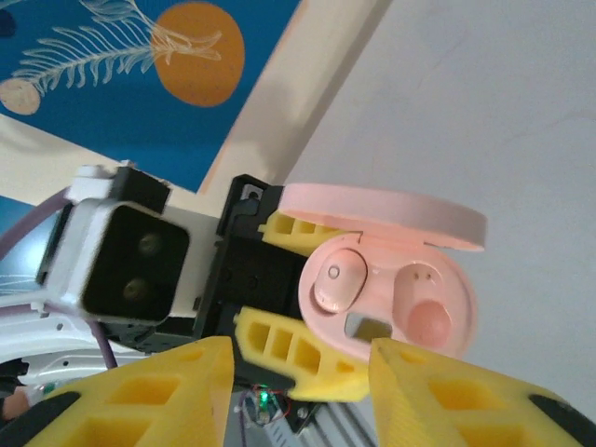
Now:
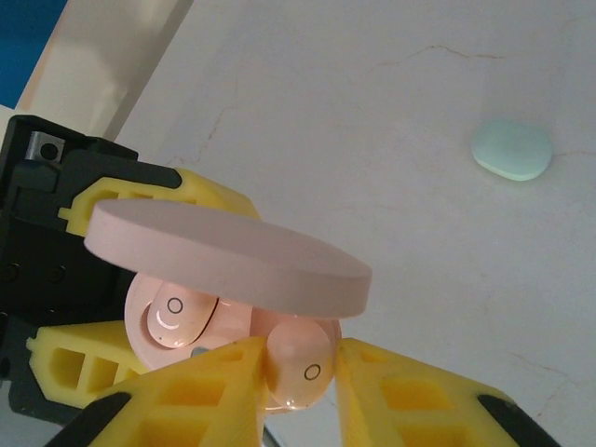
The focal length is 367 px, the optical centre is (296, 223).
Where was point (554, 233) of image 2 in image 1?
out of view
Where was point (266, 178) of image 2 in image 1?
hidden
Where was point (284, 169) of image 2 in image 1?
hidden
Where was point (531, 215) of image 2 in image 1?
out of view
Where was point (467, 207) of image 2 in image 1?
out of view
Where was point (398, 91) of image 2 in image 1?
[537, 158]
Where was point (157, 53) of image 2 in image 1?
[301, 143]
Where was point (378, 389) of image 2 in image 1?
on the gripper
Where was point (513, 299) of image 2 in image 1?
out of view
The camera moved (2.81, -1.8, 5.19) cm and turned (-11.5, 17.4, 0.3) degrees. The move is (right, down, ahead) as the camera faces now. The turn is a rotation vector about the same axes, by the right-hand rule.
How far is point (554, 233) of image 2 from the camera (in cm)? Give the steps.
In image 1: out of view, so can't triangulate
Depth: about 28.4 cm
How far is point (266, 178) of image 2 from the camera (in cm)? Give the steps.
In image 1: hidden, so can't triangulate
Depth: about 44.0 cm
